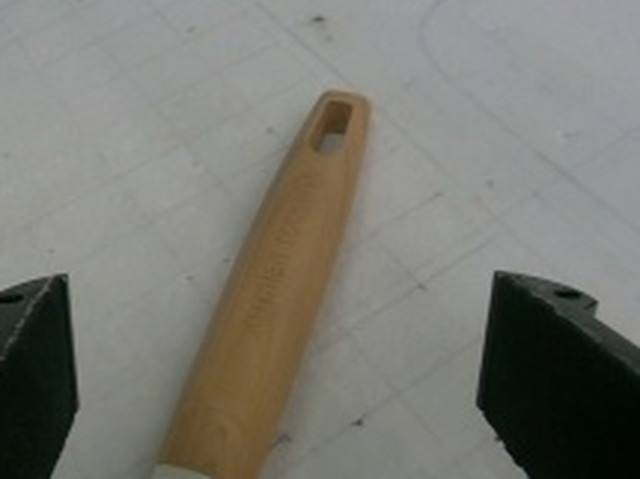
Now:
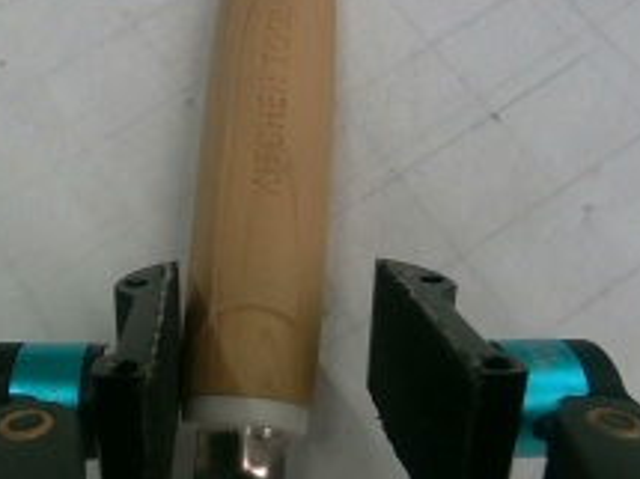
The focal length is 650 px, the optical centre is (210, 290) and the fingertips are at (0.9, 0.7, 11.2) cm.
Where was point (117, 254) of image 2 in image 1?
[130, 394]
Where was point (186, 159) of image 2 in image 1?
[185, 321]
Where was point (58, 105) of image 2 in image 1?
[90, 281]
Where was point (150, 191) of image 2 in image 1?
[156, 346]
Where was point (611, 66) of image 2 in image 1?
[511, 248]
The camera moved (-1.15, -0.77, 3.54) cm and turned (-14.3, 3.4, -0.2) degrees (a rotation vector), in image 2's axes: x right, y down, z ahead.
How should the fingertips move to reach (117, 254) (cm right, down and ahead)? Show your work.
In image 1: (130, 394)
Lens distortion: small
Without the rotation = (130, 394) rotated by (14.3, -3.4, 0.2) degrees = (91, 231)
Disparity in x = 91 - 117 = -26 px
Pixels from centre = 91 - 210 = -119 px
Depth = (focal length · move right - pixels from centre · move ahead) / disparity = (650 · (-1.15) - (-119) · 3.54) / (-26) = (-747.5 - (-421.26)) / (-26) = -326.24 / (-26) = 12.5 cm
Right of the camera = (x - centre x) · depth / focal length = (117 - 210) · 12.5 / 650 = -1.8 cm
Down from the camera = (y - centre y) · depth / focal length = (254 - 290) · 12.5 / 650 = -0.7 cm
From the fingertips = (right, down, depth) - fingertips = (-1.8, -0.7, 12.5) - (0.9, 0.7, 11.2) = (-2.7, -1.4, 1.3) cm
Between the fingers? no
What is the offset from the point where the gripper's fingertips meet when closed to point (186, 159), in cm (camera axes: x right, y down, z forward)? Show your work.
In image 1: (185, 321)
Lens distortion: small
Without the rotation = (185, 321) rotated by (14.3, -3.4, 0.2) degrees = (145, 157)
Disparity in x = 145 - 186 = -41 px
Pixels from centre = 145 - 210 = -65 px
Depth = (focal length · move right - pixels from centre · move ahead) / disparity = (650 · (-1.15) - (-65) · 3.54) / (-41) = (-747.5 - (-230.1)) / (-41) = -517.4 / (-41) = 12.6 cm
Right of the camera = (x - centre x) · depth / focal length = (186 - 210) · 12.6 / 650 = -0.5 cm
Down from the camera = (y - centre y) · depth / focal length = (159 - 290) · 12.6 / 650 = -2.5 cm
From the fingertips = (right, down, depth) - fingertips = (-0.5, -2.5, 12.6) - (0.9, 0.7, 11.2) = (-1.4, -3.2, 1.4) cm
Between the fingers? no
